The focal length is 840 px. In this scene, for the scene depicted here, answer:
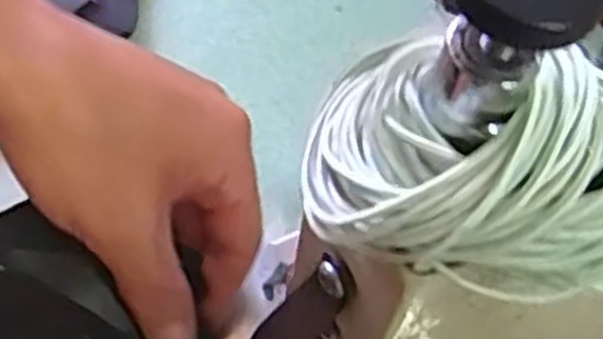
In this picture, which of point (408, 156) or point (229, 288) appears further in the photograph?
point (229, 288)

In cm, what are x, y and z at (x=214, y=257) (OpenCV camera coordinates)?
(-3.2, 3.3, 31.1)

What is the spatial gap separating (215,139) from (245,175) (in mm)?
17

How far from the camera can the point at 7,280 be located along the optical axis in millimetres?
284

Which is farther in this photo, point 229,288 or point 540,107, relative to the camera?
point 229,288

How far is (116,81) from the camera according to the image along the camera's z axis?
270 millimetres

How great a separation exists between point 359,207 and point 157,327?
153 mm

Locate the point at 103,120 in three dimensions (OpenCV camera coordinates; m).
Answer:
(-0.063, -0.015, 0.267)

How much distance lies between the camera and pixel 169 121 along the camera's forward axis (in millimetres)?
278

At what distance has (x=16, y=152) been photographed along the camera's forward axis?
0.860 ft

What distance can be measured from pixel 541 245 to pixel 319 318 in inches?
3.05

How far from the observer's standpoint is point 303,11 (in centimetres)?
61.2

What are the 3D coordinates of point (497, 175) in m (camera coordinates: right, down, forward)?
(0.034, 0.001, 0.149)

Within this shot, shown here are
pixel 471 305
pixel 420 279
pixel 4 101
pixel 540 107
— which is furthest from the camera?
pixel 4 101

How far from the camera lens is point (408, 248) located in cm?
16.0

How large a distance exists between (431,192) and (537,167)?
19mm

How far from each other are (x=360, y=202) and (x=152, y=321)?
0.152 meters

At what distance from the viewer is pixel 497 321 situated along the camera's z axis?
208 millimetres

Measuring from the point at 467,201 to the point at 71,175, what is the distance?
0.497ft

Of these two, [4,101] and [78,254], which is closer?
[4,101]

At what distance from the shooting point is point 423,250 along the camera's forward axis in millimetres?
158

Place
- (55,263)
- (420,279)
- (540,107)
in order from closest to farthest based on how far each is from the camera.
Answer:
(540,107), (420,279), (55,263)

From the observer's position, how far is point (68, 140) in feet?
0.858
